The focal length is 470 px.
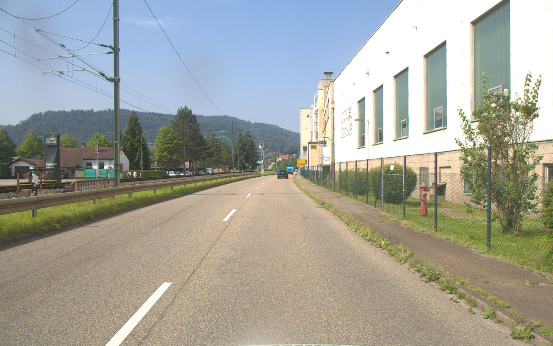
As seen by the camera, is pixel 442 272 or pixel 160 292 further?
pixel 442 272

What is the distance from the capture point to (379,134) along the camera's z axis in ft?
115

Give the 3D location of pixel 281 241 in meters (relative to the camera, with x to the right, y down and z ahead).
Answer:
(0.12, 1.43, 10.38)

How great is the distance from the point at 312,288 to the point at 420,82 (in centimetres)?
2174

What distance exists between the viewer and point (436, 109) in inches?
943

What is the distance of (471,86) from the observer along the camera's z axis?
1958 cm

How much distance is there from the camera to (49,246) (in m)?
9.19

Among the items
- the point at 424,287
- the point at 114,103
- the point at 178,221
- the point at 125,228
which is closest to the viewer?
the point at 424,287

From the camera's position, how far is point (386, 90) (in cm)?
3229

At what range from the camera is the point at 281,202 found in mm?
22651

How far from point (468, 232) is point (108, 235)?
8.14 m

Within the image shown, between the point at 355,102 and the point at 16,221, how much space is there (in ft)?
116

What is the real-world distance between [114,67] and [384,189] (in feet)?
56.4

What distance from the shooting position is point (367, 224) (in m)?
11.9

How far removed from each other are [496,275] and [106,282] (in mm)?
5356

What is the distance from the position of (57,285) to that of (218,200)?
1738cm

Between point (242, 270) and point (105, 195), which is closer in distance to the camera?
point (242, 270)

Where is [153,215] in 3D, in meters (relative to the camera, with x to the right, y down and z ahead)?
(-4.00, 1.33, 15.40)

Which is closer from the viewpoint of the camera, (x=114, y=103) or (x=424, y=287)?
(x=424, y=287)

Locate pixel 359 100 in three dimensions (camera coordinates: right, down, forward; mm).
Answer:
(7301, -6030, 41157)

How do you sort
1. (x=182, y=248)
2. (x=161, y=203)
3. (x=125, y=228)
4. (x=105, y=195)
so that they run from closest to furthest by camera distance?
1. (x=182, y=248)
2. (x=125, y=228)
3. (x=105, y=195)
4. (x=161, y=203)

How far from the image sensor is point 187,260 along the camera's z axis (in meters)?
7.99

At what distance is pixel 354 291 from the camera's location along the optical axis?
20.1 ft
